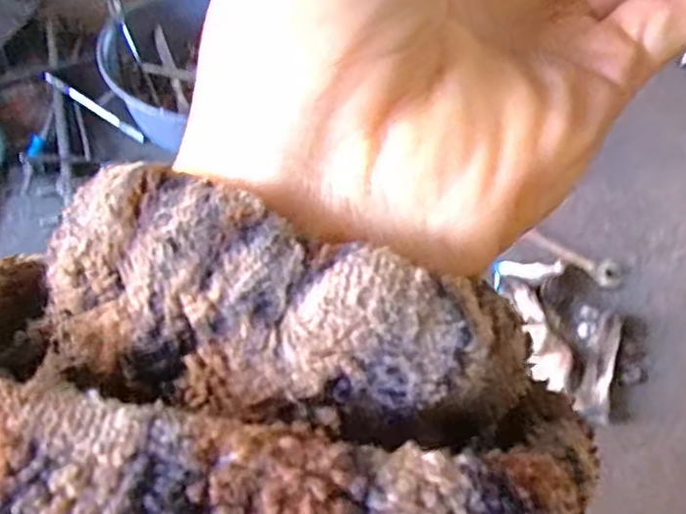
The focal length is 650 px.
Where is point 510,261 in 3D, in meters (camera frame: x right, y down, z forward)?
(0.229, 0.006, 0.904)

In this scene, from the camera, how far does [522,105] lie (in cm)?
10.7

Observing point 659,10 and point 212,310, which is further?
point 659,10

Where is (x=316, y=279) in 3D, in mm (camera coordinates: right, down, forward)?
(-4, 3, 86)

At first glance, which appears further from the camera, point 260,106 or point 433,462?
point 260,106

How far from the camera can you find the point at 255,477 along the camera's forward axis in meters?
0.072

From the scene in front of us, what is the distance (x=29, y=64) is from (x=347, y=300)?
3.694 feet

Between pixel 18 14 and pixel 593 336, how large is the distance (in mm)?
1024

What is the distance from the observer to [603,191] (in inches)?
41.76

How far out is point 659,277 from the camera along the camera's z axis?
0.980 m

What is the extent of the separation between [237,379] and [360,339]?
1.7 cm

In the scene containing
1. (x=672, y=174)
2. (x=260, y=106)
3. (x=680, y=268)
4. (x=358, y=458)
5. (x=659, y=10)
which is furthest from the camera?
(x=672, y=174)

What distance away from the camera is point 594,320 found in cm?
89.6

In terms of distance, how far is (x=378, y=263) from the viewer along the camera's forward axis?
8.7cm

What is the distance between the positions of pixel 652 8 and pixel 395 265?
0.315 feet

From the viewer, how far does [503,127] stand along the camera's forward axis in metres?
0.103

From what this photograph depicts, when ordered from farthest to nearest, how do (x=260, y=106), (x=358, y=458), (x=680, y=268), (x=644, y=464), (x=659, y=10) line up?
(x=680, y=268), (x=644, y=464), (x=659, y=10), (x=260, y=106), (x=358, y=458)

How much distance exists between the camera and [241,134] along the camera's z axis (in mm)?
100

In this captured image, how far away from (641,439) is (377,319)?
0.852 metres

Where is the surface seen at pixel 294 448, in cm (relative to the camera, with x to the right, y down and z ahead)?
(-0.6, 2.2, 7.4)

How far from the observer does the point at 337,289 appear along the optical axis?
0.279 feet

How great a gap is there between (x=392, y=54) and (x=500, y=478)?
0.204 feet
